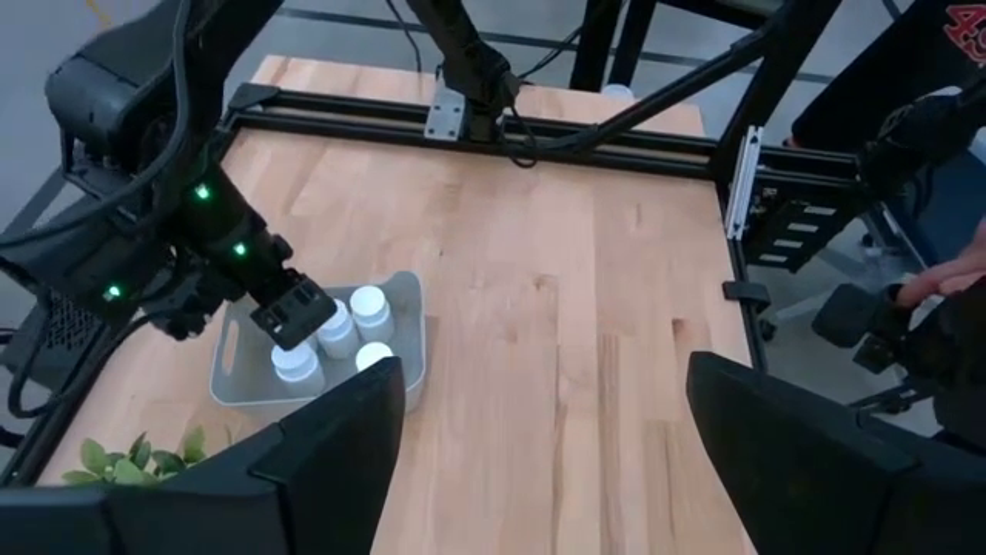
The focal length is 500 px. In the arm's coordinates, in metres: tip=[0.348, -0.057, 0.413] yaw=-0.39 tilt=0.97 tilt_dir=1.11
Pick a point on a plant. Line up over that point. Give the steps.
Plant: pixel (111, 467)
Where the gripper would land: below the picture
Error right in the picture ≈ -0.256 m
Error up in the picture ≈ 0.048 m
Picture right, in the arm's axes = (cos(yaw), sin(yaw)) = (cos(-0.39), sin(-0.39)) = (0.925, -0.380)
Picture up, in the arm's axes = (-sin(yaw), cos(yaw)) = (0.380, 0.925)
Move = error right · picture right + error up · picture up = -0.256 · (0.925, -0.380) + 0.048 · (0.380, 0.925) = (-0.219, 0.142) m
Target = tip + move = (0.348, -0.057) + (-0.219, 0.142) = (0.129, 0.085) m
Length of the move = √((-0.219)² + 0.142²) = 0.261 m
Lined up before moving (within 0.02 m)? 0.261 ≥ 0.02, so no
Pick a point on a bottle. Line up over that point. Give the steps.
Bottle: pixel (341, 346)
Where the gripper would land: below the picture
Error right in the picture ≈ -0.135 m
Error up in the picture ≈ 0.201 m
Picture right, in the arm's axes = (cos(yaw), sin(yaw)) = (cos(-0.39), sin(-0.39)) = (0.925, -0.380)
Picture up, in the arm's axes = (-sin(yaw), cos(yaw)) = (0.380, 0.925)
Move = error right · picture right + error up · picture up = -0.135 · (0.925, -0.380) + 0.201 · (0.380, 0.925) = (-0.048, 0.237) m
Target = tip + move = (0.348, -0.057) + (-0.048, 0.237) = (0.300, 0.180) m
Length of the move = √((-0.048)² + 0.237²) = 0.242 m
Lined up before moving (within 0.02 m)? 0.242 ≥ 0.02, so no
